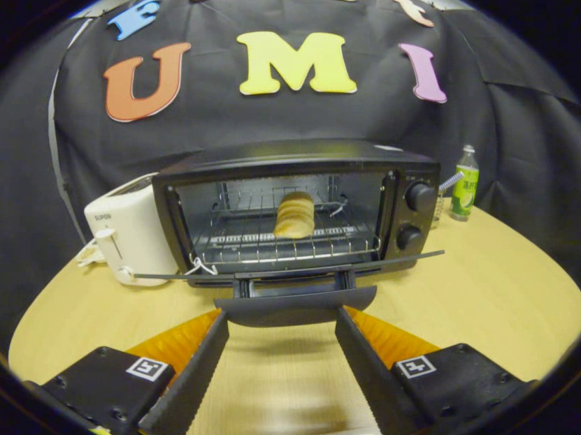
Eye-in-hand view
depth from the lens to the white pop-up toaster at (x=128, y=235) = 0.247 m.
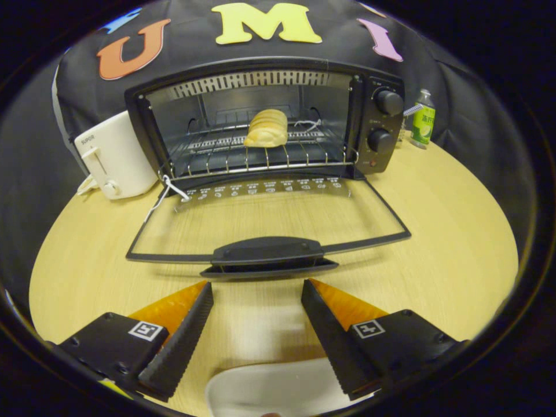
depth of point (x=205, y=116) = 0.335 m.
